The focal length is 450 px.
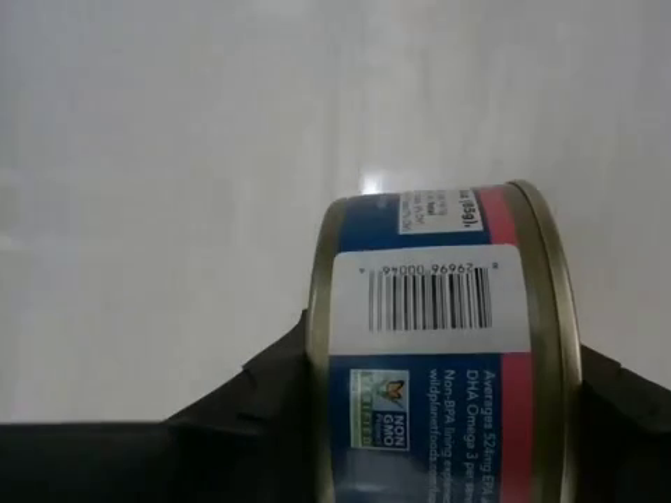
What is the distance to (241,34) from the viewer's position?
0.206 meters

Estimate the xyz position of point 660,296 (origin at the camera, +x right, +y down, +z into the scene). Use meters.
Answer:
(0.127, 0.018, 0.165)

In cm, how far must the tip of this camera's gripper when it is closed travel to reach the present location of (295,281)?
10.2

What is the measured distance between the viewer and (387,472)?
0.234 feet

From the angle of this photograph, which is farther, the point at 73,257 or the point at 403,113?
the point at 73,257

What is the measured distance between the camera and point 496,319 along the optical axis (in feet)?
0.229

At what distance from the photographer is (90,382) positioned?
0.230 meters

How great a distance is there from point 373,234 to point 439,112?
0.120 meters

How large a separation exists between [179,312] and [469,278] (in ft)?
0.570

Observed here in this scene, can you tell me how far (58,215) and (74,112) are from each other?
5.1 cm

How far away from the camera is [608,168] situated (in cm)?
16.8

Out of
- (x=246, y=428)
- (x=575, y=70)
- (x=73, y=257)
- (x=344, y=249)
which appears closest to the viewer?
(x=246, y=428)

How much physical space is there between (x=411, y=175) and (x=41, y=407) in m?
0.216

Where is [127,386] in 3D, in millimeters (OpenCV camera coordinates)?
(-99, 65, 225)

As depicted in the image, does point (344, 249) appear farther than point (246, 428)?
Yes

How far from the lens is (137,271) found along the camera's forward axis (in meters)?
0.222

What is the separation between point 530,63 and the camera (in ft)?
0.573

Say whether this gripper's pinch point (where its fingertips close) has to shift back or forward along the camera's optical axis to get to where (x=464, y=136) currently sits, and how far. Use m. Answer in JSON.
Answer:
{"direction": "forward", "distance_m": 0.074}

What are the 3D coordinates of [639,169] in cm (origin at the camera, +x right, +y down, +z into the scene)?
(11.8, -3.2, 16.6)

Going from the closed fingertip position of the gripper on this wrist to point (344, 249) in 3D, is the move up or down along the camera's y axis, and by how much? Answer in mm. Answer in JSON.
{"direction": "up", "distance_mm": 20}

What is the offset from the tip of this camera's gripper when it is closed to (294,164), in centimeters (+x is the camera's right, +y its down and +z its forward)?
(-3.7, -5.8, 9.3)

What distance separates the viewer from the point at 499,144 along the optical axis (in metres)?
0.179

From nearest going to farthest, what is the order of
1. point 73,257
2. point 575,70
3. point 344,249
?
point 344,249, point 575,70, point 73,257

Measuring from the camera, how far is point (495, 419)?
6.7cm

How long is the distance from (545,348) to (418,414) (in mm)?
22

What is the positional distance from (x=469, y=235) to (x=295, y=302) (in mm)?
133

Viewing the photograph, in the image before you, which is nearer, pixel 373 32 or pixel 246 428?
pixel 246 428
